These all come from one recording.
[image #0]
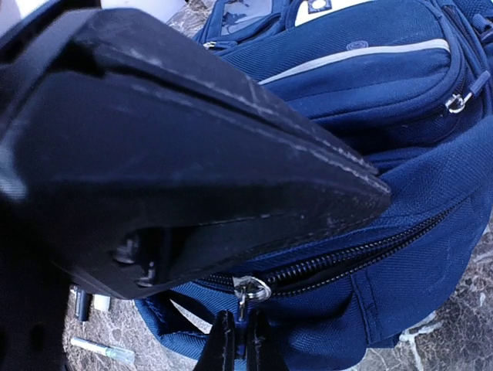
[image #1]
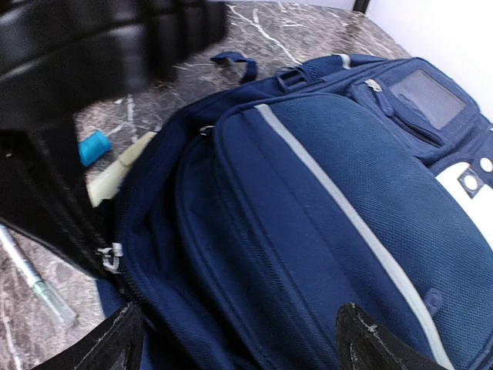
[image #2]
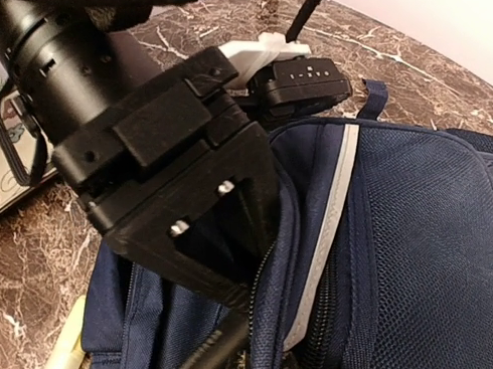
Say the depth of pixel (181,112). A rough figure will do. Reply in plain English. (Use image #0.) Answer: The camera is separated from pixel (181,112) by 37 mm.
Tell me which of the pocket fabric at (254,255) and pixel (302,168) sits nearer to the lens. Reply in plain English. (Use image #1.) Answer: Comparing the pocket fabric at (254,255) with pixel (302,168), the nearer to the camera is the pocket fabric at (254,255).
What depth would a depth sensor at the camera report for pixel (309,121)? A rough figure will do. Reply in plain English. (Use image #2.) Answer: Pixel (309,121) sits 179 mm from the camera.
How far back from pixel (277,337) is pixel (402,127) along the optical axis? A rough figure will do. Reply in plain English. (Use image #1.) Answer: The additional distance from the camera to pixel (402,127), beyond pixel (277,337), is 113 mm.
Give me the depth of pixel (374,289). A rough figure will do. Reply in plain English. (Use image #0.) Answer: Seen from the camera, pixel (374,289) lies at a depth of 88 mm.
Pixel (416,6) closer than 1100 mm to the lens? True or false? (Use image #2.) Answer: True
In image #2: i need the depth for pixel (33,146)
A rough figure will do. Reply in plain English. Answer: The estimated depth of pixel (33,146) from the camera is 329 mm.
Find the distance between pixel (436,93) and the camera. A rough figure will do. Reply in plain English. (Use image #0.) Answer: From where the picture was taken, pixel (436,93) is about 78 mm away.
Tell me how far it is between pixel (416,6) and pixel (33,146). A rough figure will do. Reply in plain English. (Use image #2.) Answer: The Euclidean distance from pixel (416,6) to pixel (33,146) measures 581 mm.
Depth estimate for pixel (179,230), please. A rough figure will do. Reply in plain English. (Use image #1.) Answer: Pixel (179,230) appears at a camera distance of 143 mm.
